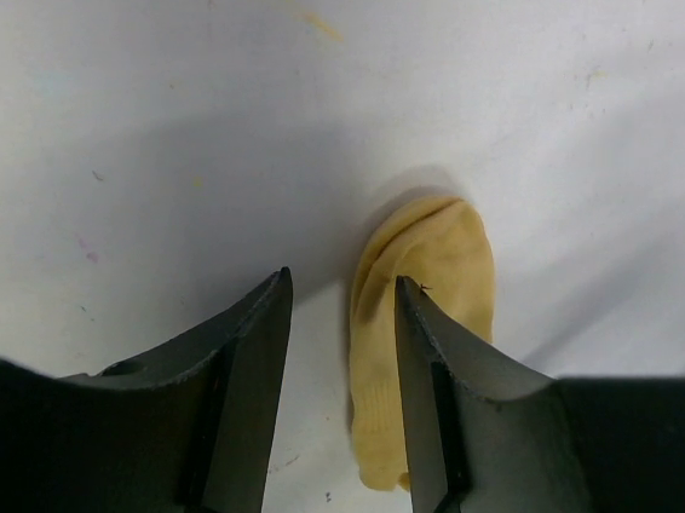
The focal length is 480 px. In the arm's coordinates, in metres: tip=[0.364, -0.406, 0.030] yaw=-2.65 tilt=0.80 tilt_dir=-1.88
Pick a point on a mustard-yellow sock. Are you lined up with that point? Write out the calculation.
Mustard-yellow sock: at (431, 242)
Where the gripper would land if it went straight down: (318, 267)
Error right in the image ≈ 0.042 m
Error up in the image ≈ 0.002 m
Image right, in the arm's axes = (cos(yaw), sin(yaw)) = (cos(-2.65), sin(-2.65)) = (-0.882, -0.472)
Image up, in the arm's axes = (-sin(yaw), cos(yaw)) = (0.472, -0.882)
Move = error right × image right + error up × image up = 0.042 × (-0.882, -0.472) + 0.002 × (0.472, -0.882) = (-0.036, -0.022) m
Target = tip + move = (0.364, -0.406) + (-0.036, -0.022) = (0.328, -0.428) m
Distance to move = √((-0.036)² + (-0.022)²) = 0.042 m
Lined up (within 0.02 m)? 0.042 ≥ 0.02, so no
